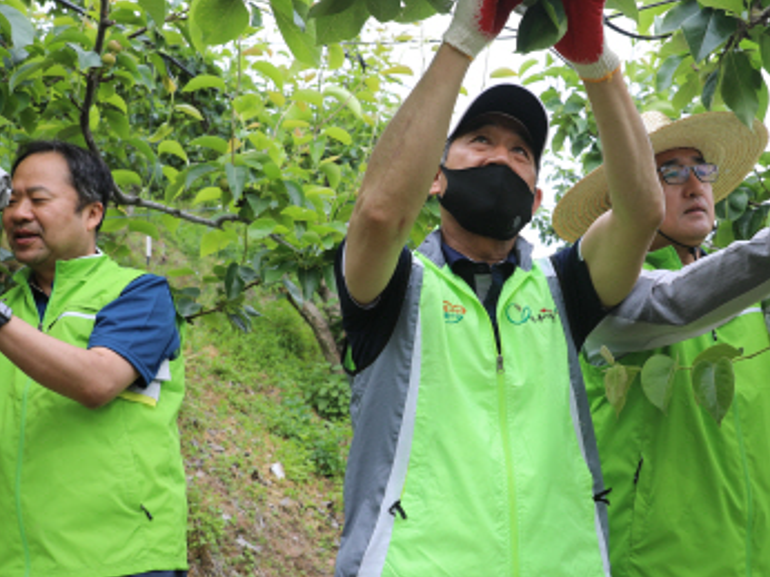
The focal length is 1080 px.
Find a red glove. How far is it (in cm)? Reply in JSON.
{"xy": [584, 21], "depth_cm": 161.0}
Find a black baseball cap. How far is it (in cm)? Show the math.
Position in the image: (510, 108)
Endpoints: (466, 108), (548, 125)
Size in the image = sqrt((548 - 466)^2 + (125 - 108)^2) = 84 px
Physical size: about 15.8 cm
Depth = focal length * physical size / size in the image = 1080 * 15.8 / 84 = 203.1 cm
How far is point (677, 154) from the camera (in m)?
2.49
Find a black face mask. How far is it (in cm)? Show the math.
Position in the image: (488, 199)
Endpoints: (446, 186), (530, 214)
Size in the image = sqrt((530 - 446)^2 + (214 - 186)^2) = 89 px
Physical size: about 16.0 cm
Depth = focal length * physical size / size in the image = 1080 * 16.0 / 89 = 194.2 cm
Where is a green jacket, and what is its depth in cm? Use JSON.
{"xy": [475, 451], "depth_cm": 174.2}
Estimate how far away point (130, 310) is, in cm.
224.7
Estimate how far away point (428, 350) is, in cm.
179.4
